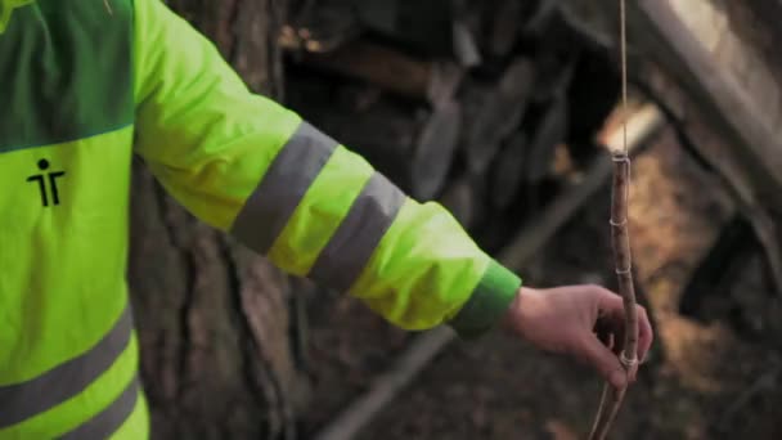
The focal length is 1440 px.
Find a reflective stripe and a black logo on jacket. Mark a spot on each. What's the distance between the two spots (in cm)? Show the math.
Reflective stripe: at (283, 188), depth ≈ 161.9 cm
Black logo on jacket: at (48, 180), depth ≈ 157.3 cm
Difference across the image ≈ 25.3 cm
Depth difference = 161.9 − 157.3 = 4.6 cm
Total distance = √(difference across the image² + depth difference²) = √(25.3² + 4.6²) = 25.7 cm
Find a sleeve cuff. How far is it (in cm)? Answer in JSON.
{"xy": [486, 301], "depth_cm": 163.2}
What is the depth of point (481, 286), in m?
1.628
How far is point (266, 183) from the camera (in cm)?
161.9
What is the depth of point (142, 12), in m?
1.585
